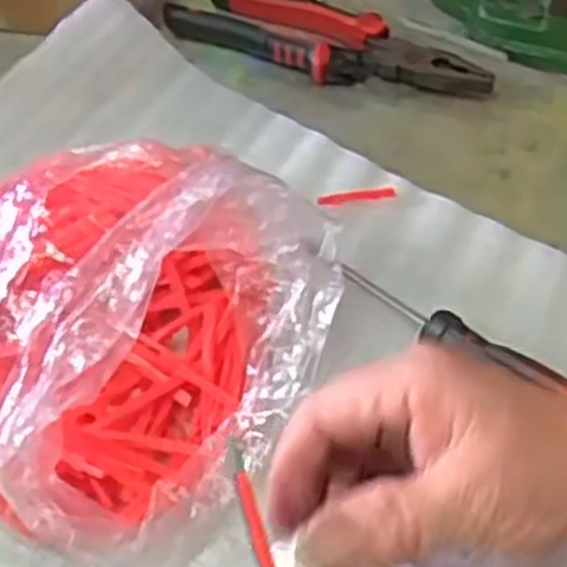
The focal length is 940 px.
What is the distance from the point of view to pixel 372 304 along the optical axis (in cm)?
47.5

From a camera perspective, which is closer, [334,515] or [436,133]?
[334,515]

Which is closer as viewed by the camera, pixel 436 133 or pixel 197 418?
pixel 197 418

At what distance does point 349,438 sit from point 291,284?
142 mm

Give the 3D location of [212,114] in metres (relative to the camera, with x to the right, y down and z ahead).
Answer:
(-0.045, -0.109, 0.593)

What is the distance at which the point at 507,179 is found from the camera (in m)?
0.552

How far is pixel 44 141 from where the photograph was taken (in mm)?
571

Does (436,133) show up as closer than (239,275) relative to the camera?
No

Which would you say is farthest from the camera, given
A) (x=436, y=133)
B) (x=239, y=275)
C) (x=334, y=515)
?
(x=436, y=133)

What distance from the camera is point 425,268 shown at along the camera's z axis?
1.656 ft

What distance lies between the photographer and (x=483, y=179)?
1.819 ft

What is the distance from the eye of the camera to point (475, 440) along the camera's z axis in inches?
11.00

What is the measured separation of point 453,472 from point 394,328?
0.198 metres

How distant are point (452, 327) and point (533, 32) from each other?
27.7cm

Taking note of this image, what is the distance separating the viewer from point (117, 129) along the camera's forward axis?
58.9 centimetres

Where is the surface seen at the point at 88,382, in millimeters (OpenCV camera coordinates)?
(-73, 36, 364)

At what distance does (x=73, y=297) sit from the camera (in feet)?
1.193

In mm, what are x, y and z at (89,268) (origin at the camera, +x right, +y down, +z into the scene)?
(-75, -7, 371)

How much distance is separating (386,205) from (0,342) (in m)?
0.236

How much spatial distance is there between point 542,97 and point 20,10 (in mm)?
361

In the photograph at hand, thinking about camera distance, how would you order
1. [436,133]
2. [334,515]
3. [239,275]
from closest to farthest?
[334,515], [239,275], [436,133]

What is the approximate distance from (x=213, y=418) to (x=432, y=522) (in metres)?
0.169

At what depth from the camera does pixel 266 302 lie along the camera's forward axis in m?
0.434
